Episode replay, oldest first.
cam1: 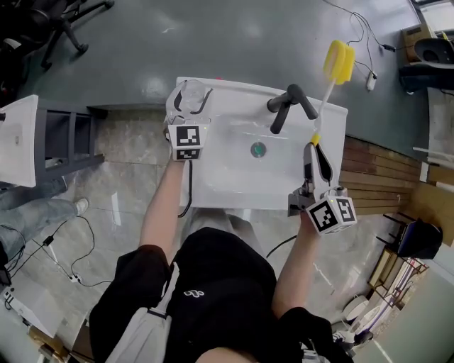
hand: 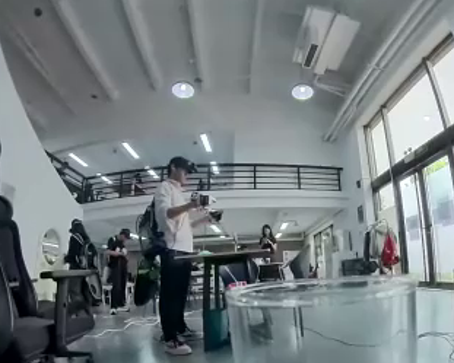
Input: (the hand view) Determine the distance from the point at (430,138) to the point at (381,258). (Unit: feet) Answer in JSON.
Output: {"estimate_ft": 8.1}
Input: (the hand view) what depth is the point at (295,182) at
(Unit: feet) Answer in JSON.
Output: {"estimate_ft": 20.1}
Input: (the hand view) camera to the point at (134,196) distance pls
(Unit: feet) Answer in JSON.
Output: {"estimate_ft": 21.7}
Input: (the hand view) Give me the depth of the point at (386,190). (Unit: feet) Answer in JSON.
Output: {"estimate_ft": 13.7}
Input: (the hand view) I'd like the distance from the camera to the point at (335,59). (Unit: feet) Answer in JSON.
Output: {"estimate_ft": 14.8}
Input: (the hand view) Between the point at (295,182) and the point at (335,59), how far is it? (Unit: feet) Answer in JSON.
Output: {"estimate_ft": 10.7}
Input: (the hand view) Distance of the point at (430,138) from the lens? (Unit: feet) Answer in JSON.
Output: {"estimate_ft": 9.4}
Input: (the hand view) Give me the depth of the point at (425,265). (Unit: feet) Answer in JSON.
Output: {"estimate_ft": 8.3}
